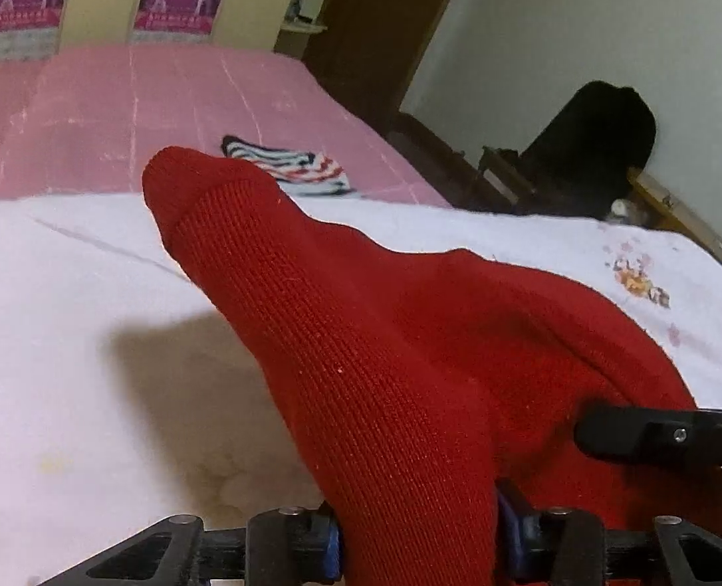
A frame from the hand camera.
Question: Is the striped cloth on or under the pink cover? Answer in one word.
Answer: On

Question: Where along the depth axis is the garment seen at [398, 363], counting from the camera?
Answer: 12.3 centimetres.

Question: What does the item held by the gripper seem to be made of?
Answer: It seems to be made of ribbed knit fabric.

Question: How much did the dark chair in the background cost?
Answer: Can't tell from the photo.

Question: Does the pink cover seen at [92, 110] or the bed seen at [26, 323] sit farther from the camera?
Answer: The pink cover.

